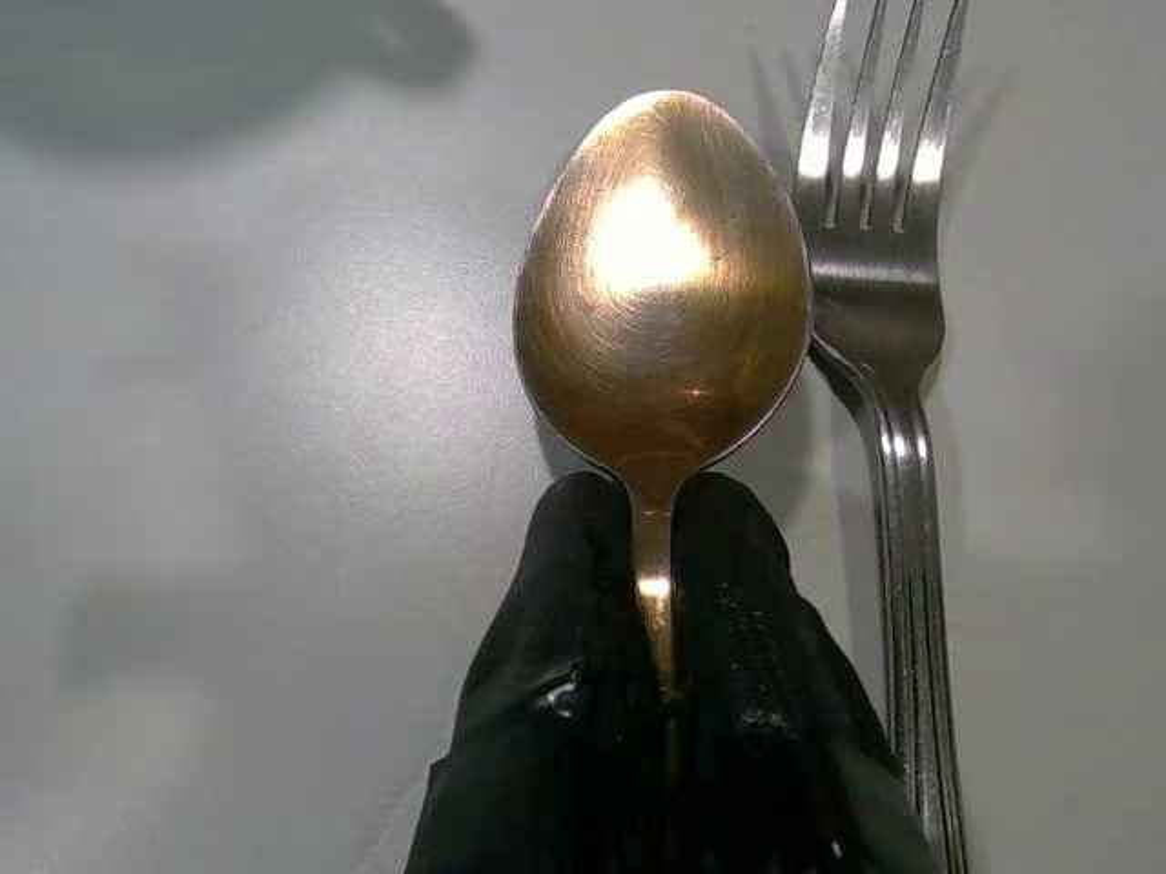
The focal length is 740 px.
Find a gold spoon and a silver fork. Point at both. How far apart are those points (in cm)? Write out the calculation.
Gold spoon: pixel (660, 290), depth ~ 10.3 cm
Silver fork: pixel (893, 346), depth ~ 11.5 cm
Gap in the image plane ~ 3.8 cm
Depth gap = 11.5 - 10.3 = 1.2 cm
Total distance = sqrt(gap in the image plane**2 + depth gap**2) = sqrt(3.8**2 + 1.2**2) = 4.0 cm
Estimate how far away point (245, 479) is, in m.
0.11
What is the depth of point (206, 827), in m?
0.10
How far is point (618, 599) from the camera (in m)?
0.07
